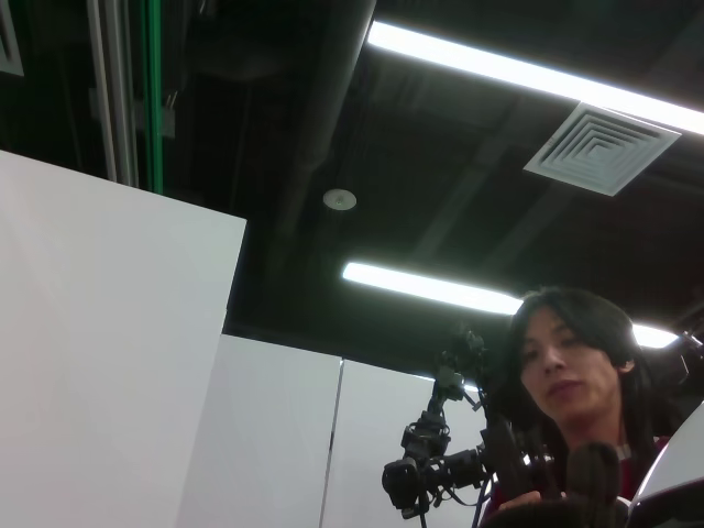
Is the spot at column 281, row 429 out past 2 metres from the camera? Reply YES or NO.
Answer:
NO.
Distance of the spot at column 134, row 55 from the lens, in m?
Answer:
2.54 metres.
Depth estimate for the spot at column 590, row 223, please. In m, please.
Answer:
3.79 metres.
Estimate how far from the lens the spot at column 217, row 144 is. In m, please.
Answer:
3.32 metres.
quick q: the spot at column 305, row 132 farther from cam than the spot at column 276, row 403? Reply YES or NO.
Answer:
YES.
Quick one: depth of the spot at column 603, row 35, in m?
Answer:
2.64 metres.
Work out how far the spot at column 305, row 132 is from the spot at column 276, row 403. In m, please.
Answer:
1.90 metres.
